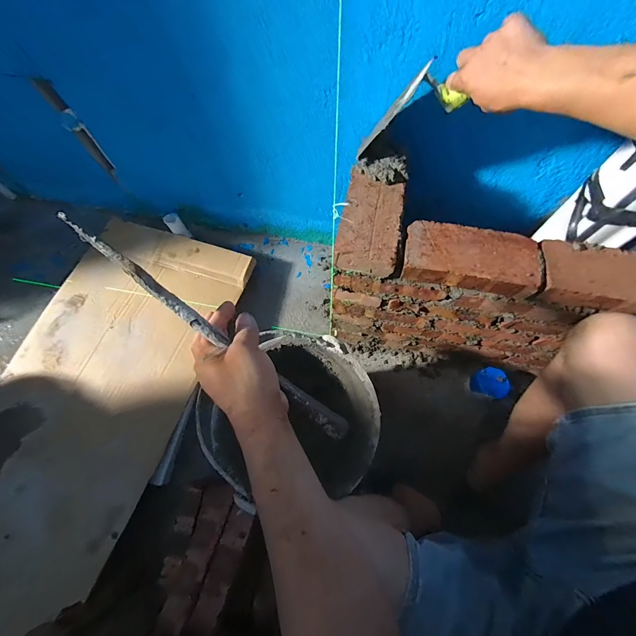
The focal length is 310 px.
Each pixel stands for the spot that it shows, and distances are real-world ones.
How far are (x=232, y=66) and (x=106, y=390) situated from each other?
77.3 cm

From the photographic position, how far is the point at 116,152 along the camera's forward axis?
33.45 inches

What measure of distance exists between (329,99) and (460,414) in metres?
0.79

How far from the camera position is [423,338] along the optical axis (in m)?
0.77

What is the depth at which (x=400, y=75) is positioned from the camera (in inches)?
20.79

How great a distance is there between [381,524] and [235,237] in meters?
0.95

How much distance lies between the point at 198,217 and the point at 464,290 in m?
0.86

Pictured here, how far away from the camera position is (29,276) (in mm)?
1042

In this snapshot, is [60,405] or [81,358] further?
[81,358]

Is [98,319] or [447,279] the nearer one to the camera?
[447,279]

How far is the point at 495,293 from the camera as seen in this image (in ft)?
1.75

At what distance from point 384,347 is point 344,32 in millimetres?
680

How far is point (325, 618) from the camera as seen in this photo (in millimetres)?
230

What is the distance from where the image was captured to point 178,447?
2.483ft

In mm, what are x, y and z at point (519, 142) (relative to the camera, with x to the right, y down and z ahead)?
(405, -353, 616)

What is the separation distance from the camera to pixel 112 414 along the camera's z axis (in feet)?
2.29

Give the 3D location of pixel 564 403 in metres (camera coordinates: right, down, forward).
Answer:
(0.403, 0.141, 0.501)

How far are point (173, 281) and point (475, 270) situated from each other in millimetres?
786

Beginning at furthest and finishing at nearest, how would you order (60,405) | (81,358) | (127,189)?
(127,189) → (81,358) → (60,405)

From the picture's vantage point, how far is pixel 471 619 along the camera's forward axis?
1.092 feet

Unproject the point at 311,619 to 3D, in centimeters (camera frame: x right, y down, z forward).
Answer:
(-0.5, 22.7, 23.0)

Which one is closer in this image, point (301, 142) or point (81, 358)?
point (301, 142)

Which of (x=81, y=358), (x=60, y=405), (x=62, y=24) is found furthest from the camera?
(x=81, y=358)
